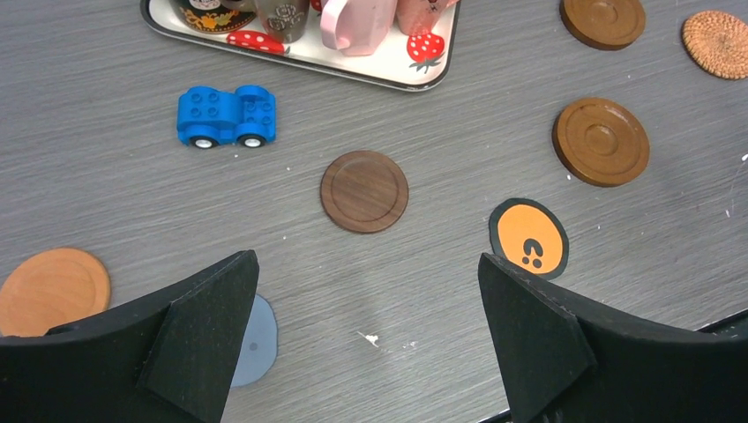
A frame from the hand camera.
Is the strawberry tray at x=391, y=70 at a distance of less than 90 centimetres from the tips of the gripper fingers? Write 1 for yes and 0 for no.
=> 1
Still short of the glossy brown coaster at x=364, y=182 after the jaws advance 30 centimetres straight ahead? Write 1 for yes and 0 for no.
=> 0
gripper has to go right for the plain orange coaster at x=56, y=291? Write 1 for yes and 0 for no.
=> 0
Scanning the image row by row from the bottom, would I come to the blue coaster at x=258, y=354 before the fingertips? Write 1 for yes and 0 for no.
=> 1.
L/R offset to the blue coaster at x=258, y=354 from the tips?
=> I'd say 3.9 inches left.
